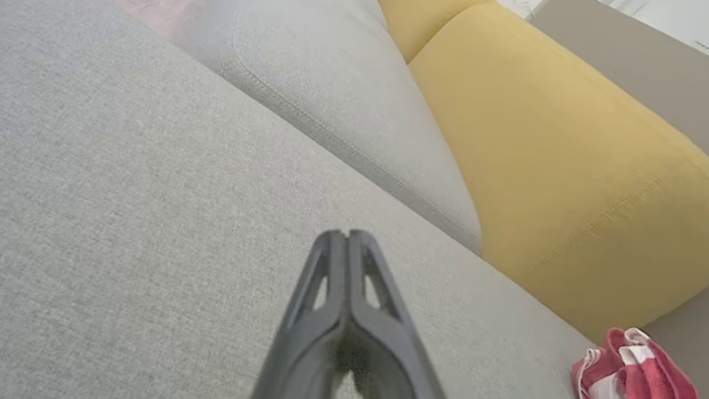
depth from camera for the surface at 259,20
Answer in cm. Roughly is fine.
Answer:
76 cm.
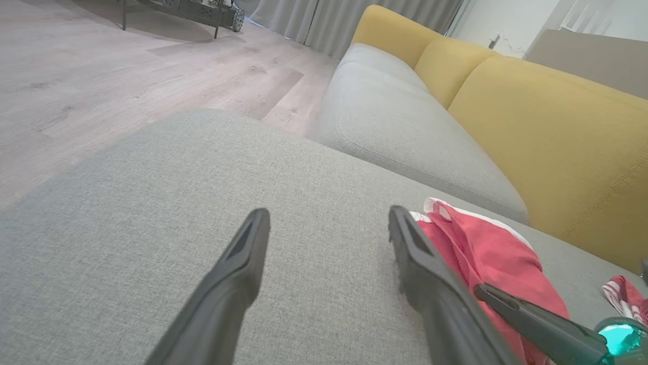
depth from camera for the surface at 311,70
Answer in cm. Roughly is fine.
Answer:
267 cm.
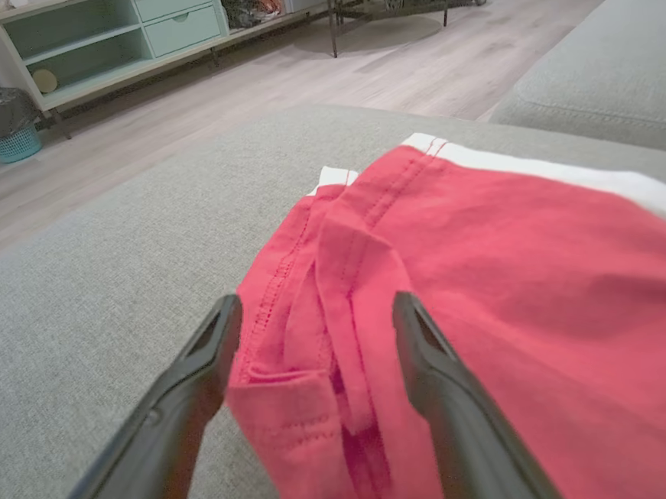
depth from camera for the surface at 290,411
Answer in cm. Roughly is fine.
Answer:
11 cm.
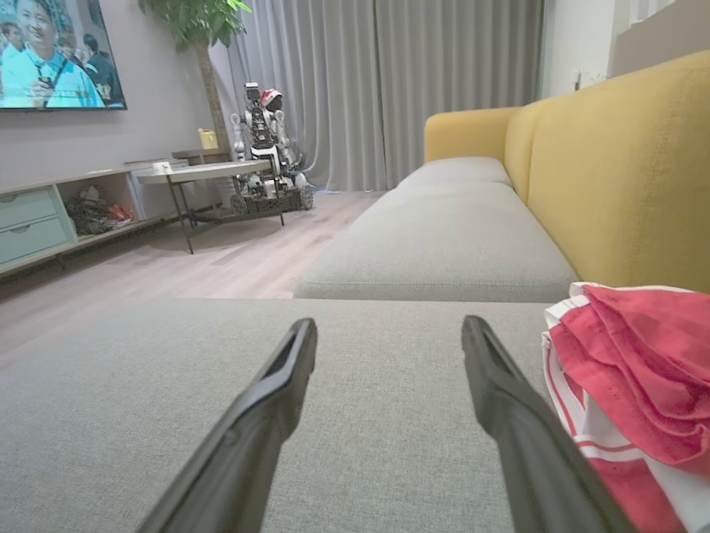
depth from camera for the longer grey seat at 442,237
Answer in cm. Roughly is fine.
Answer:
79 cm.
